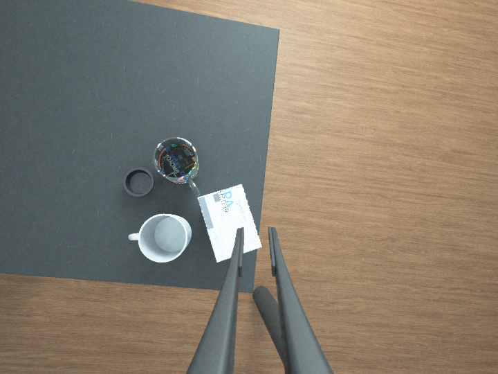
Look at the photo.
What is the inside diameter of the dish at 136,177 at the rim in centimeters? 5.2
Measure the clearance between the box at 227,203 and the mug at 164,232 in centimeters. 3.7
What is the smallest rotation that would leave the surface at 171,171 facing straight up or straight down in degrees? 0
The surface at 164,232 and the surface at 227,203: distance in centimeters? 21.4
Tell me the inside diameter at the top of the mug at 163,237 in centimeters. 7.8
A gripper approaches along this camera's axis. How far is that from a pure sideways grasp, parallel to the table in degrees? 80
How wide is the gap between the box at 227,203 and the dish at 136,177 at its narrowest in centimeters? 10.7
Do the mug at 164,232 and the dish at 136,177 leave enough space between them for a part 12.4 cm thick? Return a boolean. false
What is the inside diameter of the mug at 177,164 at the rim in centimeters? 7.6
